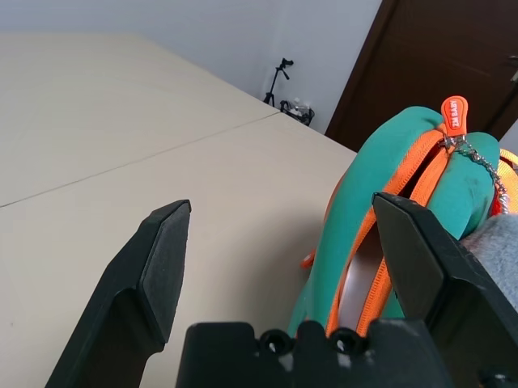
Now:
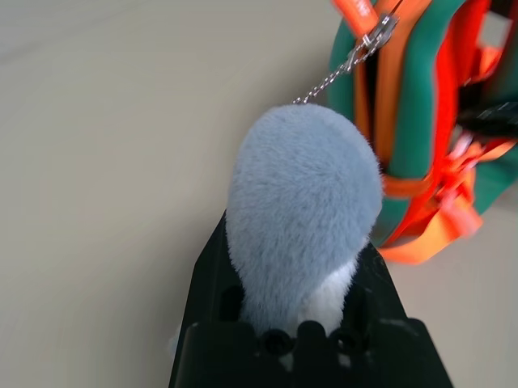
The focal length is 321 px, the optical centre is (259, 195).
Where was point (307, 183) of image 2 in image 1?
out of view
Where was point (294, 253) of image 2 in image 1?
out of view
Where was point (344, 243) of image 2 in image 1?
out of view
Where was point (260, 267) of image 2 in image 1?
out of view
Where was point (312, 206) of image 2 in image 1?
out of view
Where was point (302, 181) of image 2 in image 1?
out of view
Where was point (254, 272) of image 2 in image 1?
out of view
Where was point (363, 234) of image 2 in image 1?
out of view
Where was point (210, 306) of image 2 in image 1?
on the gripper
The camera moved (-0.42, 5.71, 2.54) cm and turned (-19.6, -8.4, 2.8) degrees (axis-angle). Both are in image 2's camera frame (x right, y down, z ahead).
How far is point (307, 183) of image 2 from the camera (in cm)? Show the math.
Same point in image 1: out of view, so can't triangulate
Depth ≈ 7.4 cm
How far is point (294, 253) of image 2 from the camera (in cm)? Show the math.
Same point in image 1: out of view, so can't triangulate
Depth ≈ 7.3 cm
